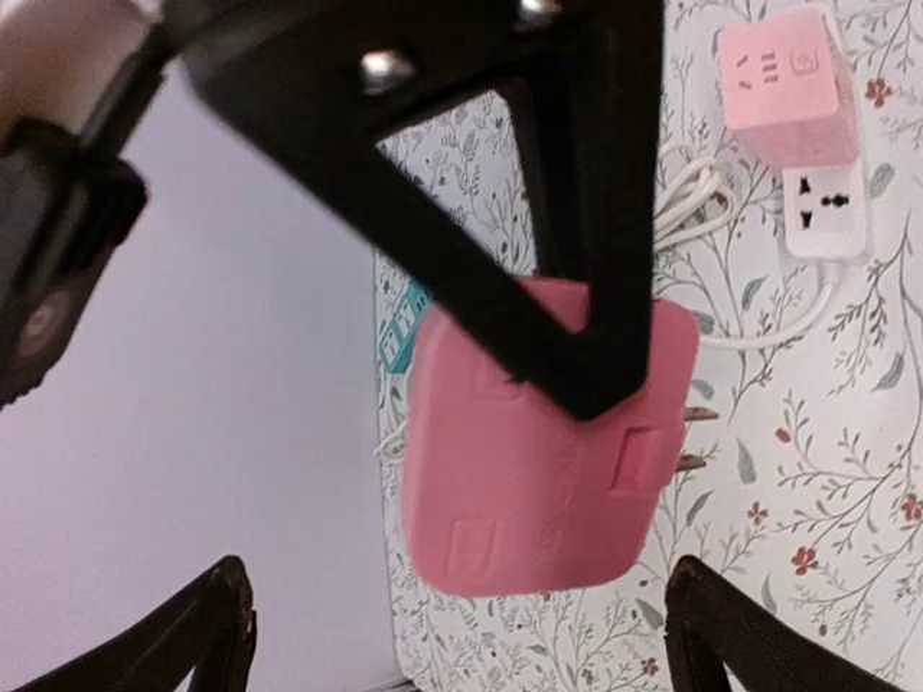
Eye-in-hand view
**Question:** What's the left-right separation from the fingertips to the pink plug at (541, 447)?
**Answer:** 1.4 cm right

